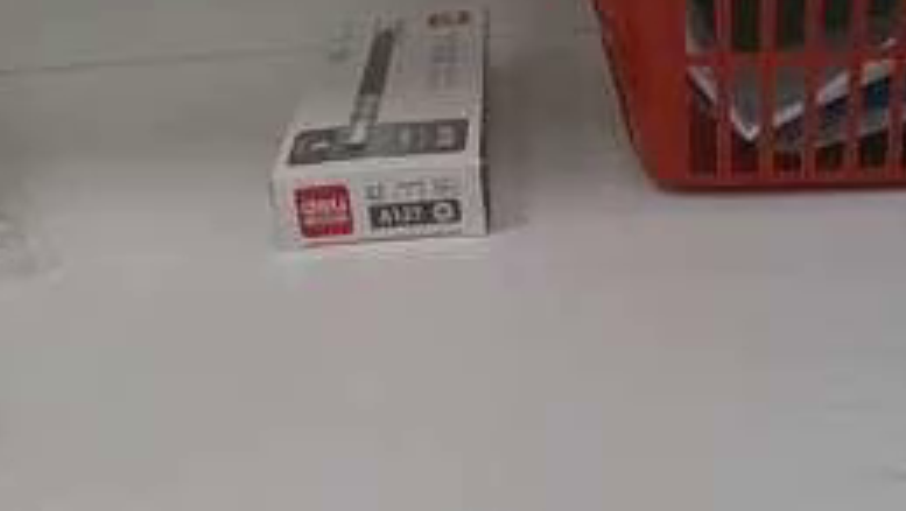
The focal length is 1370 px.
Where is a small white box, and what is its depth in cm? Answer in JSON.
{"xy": [383, 155], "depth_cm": 37.4}
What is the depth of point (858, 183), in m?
0.368
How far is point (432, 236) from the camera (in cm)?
37.5
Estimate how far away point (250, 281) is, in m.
0.367
